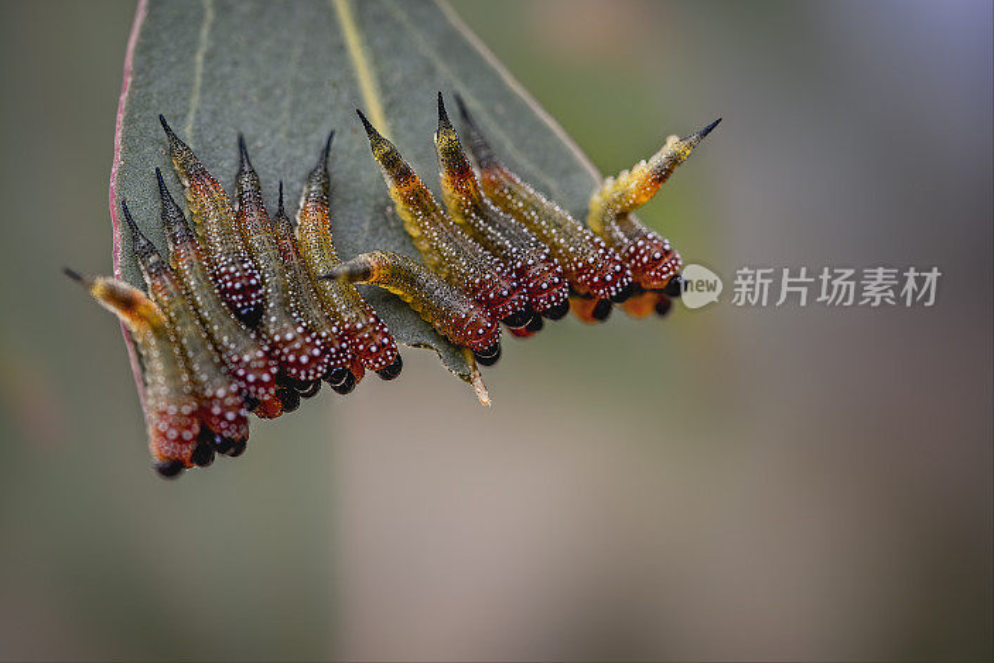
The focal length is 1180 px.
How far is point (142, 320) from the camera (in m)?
0.09
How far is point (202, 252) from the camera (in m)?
0.10
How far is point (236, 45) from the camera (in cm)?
10.9
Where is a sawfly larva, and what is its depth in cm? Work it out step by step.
Pixel: (193, 344)
Opposite edges: (122, 202), (241, 440)
Apparent span = √((241 - 122)² + (440 - 202)²) = 266 px
Physical span ≈ 2.0 cm
Distance from the camera = focal length × physical span / apparent span = 1180 × 2.0 / 266 = 8.9 cm
